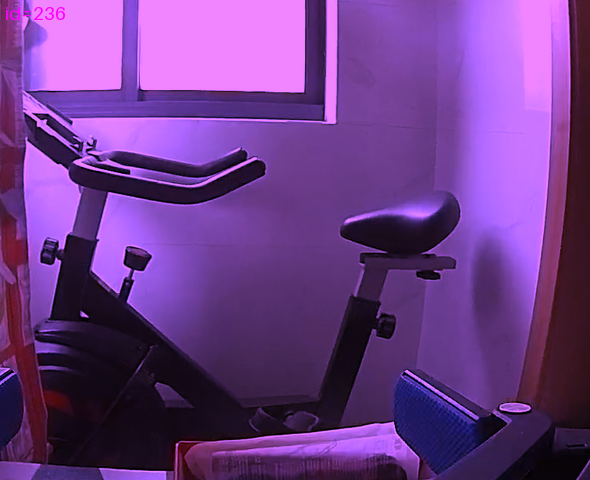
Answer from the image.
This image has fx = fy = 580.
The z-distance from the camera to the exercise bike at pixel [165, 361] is 111cm.
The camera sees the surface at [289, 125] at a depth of 135cm.
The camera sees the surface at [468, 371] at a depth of 119cm.
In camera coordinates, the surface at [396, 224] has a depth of 109cm.
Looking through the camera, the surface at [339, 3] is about 132cm away.
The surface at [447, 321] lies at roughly 132cm from the camera.
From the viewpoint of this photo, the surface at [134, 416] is 110cm away.
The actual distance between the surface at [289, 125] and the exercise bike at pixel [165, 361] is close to 62cm.
